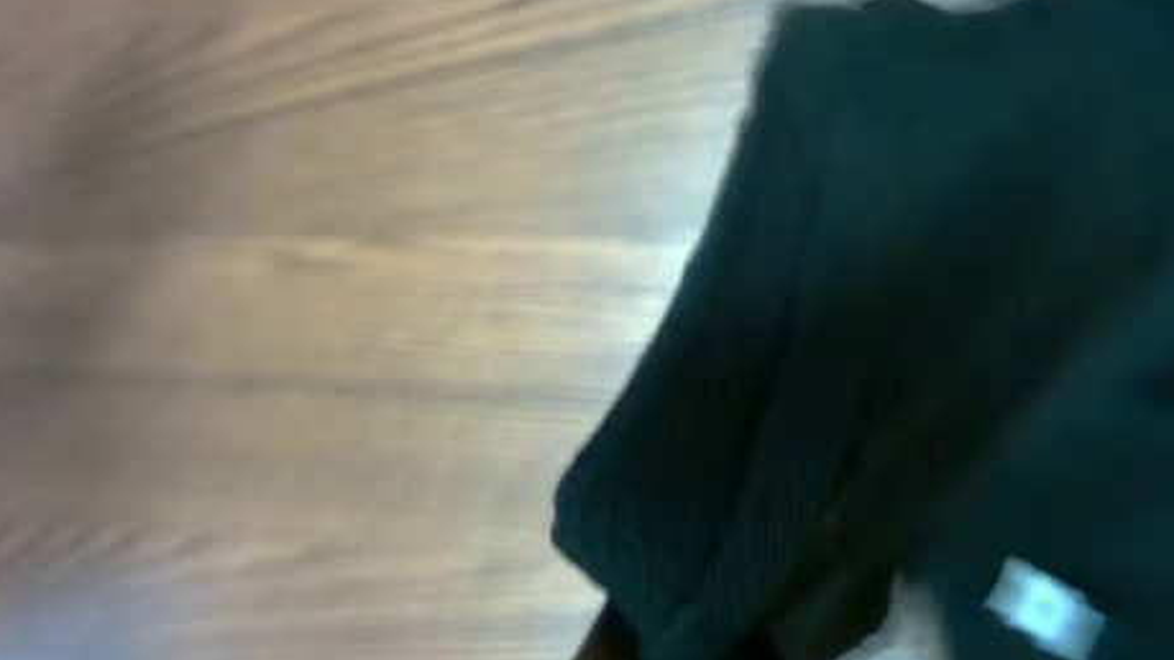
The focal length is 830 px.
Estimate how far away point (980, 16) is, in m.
0.35
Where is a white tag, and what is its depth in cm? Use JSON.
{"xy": [1044, 610], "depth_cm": 33.1}
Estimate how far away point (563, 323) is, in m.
0.40
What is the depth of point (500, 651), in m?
0.42
